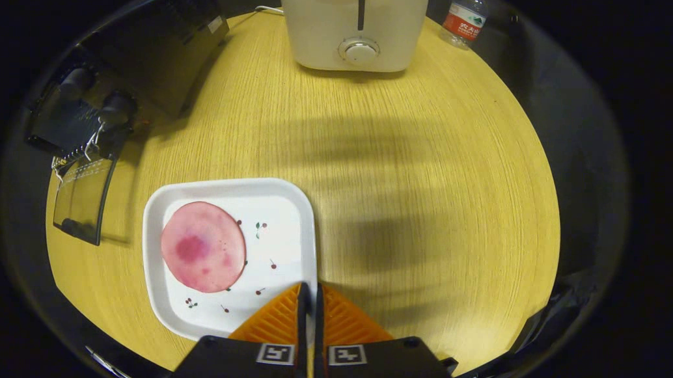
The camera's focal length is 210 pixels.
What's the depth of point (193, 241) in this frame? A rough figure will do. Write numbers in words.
Thirteen centimetres.
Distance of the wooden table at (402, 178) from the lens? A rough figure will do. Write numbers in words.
Sixteen centimetres.
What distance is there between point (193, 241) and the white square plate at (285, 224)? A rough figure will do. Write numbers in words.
Eight centimetres.
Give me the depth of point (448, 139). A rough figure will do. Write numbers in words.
Seventeen centimetres.
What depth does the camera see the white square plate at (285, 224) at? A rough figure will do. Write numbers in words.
Fourteen centimetres.
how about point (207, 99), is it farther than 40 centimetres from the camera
No.
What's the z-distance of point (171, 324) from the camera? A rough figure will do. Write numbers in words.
Nine centimetres.
